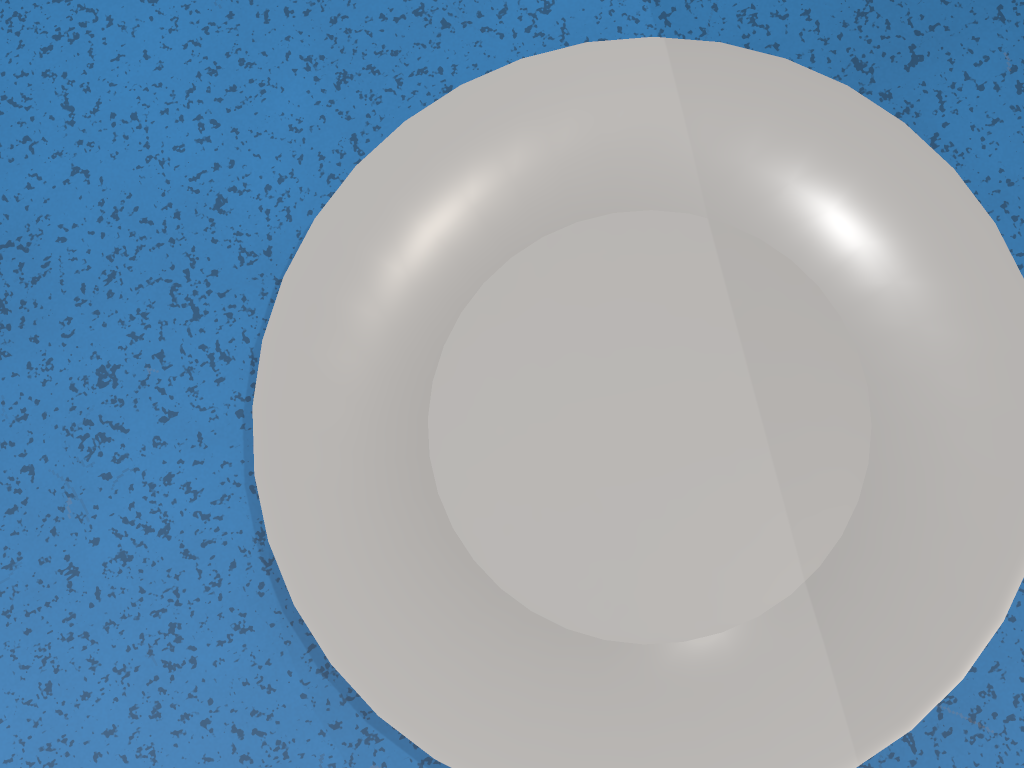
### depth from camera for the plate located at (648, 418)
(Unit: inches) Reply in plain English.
About 17.9 inches.

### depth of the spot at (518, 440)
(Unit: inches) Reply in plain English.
Somewhere near 18.0 inches.

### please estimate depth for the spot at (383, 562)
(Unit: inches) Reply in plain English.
Close to 17.6 inches.

